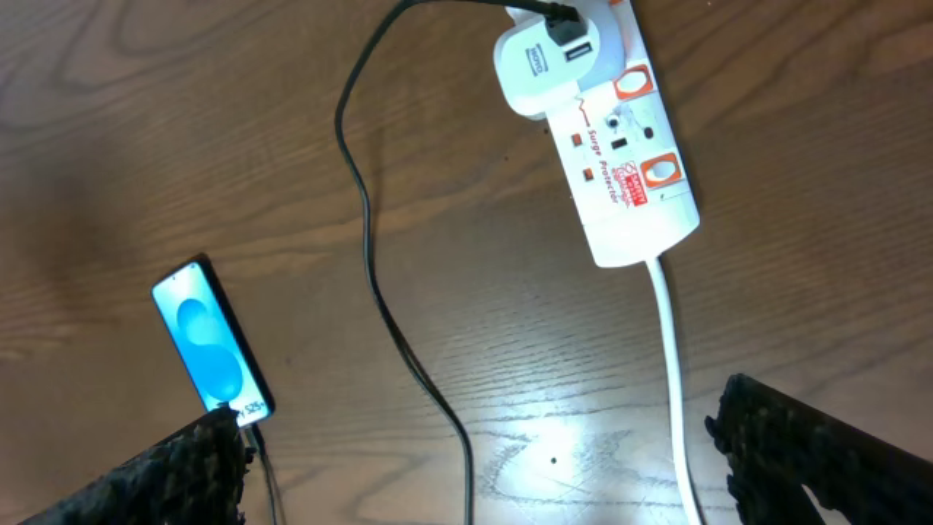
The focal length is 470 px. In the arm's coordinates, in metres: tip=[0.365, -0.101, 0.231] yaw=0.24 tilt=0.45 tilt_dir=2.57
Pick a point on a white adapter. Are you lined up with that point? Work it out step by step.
White adapter: pixel (580, 82)
Where the gripper would land: (576, 277)
Offset right in the picture: about 0.005 m
Offset up in the picture: about 0.114 m
Picture right, in the arm's axes = (cos(yaw), sin(yaw)) = (cos(0.24), sin(0.24)) = (0.971, 0.238)
Picture up, in the arm's axes = (-sin(yaw), cos(yaw)) = (-0.238, 0.971)
Move = offset right * picture right + offset up * picture up = 0.005 * (0.971, 0.238) + 0.114 * (-0.238, 0.971) = (-0.022, 0.112) m
New position = tip + move = (0.365, -0.101) + (-0.022, 0.112) = (0.343, 0.011) m
Distance to move = sqrt((-0.022)^2 + 0.112^2) = 0.114 m
Lined up (within 0.02 m)? 0.114 >= 0.02, so no
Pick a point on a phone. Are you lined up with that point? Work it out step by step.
Phone: pixel (190, 298)
Where the gripper would land: (576, 277)
Offset right in the picture: about -0.345 m
Offset up in the picture: about -0.037 m
Picture right, in the arm's axes = (cos(yaw), sin(yaw)) = (cos(0.24), sin(0.24)) = (0.971, 0.238)
Picture up, in the arm's axes = (-sin(yaw), cos(yaw)) = (-0.238, 0.971)
Move = offset right * picture right + offset up * picture up = -0.345 * (0.971, 0.238) + (-0.037) * (-0.238, 0.971) = (-0.326, -0.118) m
New position = tip + move = (0.365, -0.101) + (-0.326, -0.118) = (0.039, -0.219) m
Distance to move = sqrt((-0.326)^2 + (-0.118)^2) = 0.347 m
Lined up (within 0.02 m)? 0.347 >= 0.02, so no
